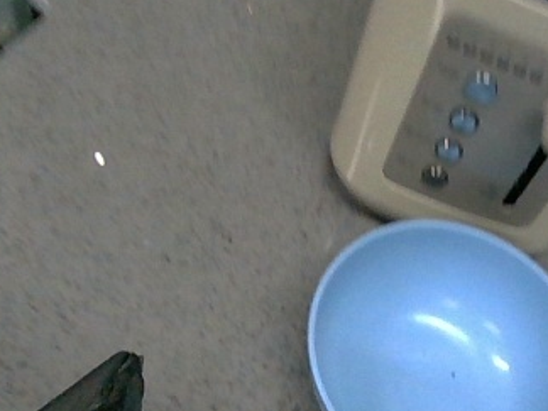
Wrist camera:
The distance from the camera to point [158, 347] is 33 cm.
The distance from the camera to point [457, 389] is 33 cm.
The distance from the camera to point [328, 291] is 30 cm.
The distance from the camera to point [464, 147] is 32 cm.
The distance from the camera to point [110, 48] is 46 cm.
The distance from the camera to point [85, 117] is 42 cm.
